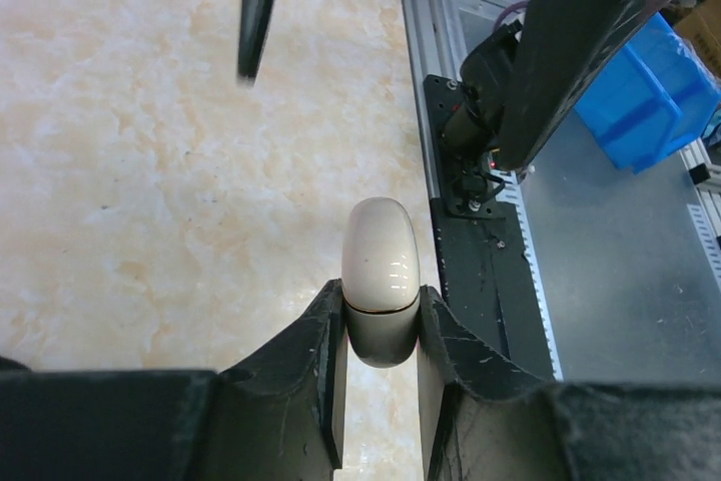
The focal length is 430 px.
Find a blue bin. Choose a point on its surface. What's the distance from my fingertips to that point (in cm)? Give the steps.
Where the fingertips would meet: at (381, 296), depth ≈ 14.9 cm
Blue bin: at (647, 104), depth ≈ 56.5 cm
Forward = object depth − fingertip depth = 56.5 − 14.9 = 41.6 cm
Right of the fingertips ≈ 35.1 cm
Down from the fingertips ≈ -19.8 cm
Distance = √(forward² + right² + down²) = √(41.6² + 35.1² + (-19.8)²) = 57.9 cm
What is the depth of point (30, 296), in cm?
30.1
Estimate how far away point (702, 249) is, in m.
0.652
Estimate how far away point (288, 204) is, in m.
0.410
